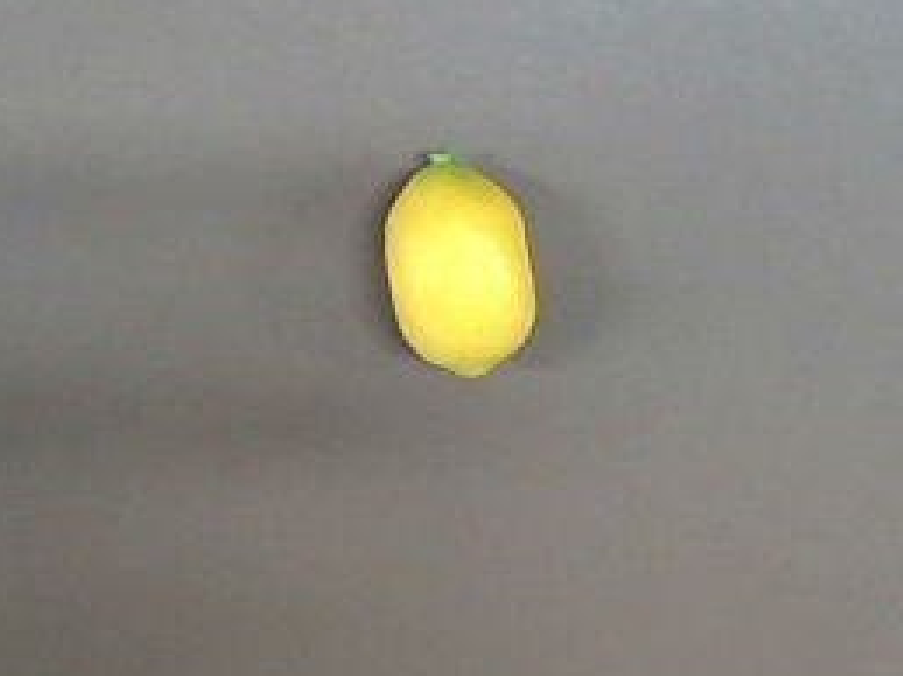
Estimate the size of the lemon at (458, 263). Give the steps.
Real size ≈ 9.4 cm
Opposite edges: (440, 154), (477, 375)
Apparent size = √((477 − 440)² + (375 − 154)²) = 224 px
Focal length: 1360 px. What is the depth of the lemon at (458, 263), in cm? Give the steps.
Distance = focal length × real size ÷ apparent size = 1360 × 9.4 ÷ 224 = 57.1 cm
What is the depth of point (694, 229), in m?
0.593
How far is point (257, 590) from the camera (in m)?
0.636
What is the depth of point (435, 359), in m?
0.564
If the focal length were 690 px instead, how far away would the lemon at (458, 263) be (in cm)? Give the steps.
Distance = focal length × real size ÷ apparent size = 690 × 9.4 ÷ 224 = 29.0 cm
